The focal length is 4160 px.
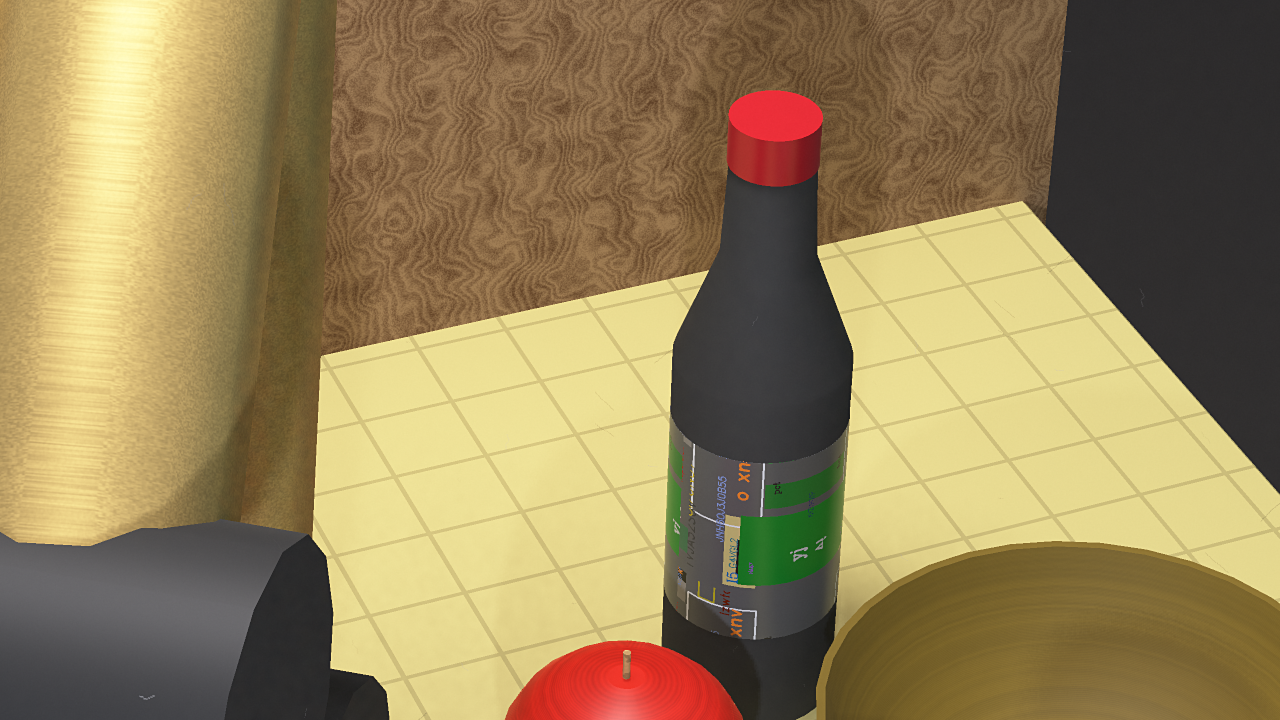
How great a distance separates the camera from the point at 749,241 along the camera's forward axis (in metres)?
1.333

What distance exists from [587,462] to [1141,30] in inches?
66.66

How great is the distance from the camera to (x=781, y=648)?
4.638 ft

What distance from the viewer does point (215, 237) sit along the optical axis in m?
0.956

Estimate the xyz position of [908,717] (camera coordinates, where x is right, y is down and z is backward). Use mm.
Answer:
(91, 121, -1411)

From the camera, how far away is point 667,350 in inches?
63.43

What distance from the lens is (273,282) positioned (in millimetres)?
1094

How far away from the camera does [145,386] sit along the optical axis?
940 mm

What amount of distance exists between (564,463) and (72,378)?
62.4cm

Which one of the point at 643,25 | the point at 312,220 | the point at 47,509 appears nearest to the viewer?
the point at 47,509

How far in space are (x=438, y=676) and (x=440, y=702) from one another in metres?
0.014

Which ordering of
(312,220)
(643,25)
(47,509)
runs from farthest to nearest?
1. (643,25)
2. (312,220)
3. (47,509)

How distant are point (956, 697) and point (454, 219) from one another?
0.974 feet

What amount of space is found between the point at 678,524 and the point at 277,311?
12.86 inches

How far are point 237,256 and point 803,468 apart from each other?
439 mm

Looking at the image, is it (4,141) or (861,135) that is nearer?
(4,141)

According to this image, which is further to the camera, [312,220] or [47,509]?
[312,220]

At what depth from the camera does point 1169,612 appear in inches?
56.46

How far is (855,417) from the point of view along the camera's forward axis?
1.579 meters

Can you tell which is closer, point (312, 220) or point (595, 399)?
point (312, 220)

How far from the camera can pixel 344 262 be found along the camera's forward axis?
5.188 feet

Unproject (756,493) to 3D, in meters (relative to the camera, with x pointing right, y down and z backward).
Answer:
(0.038, 0.044, -1.372)

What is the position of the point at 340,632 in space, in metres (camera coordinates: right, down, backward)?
(-0.106, 0.096, -1.469)
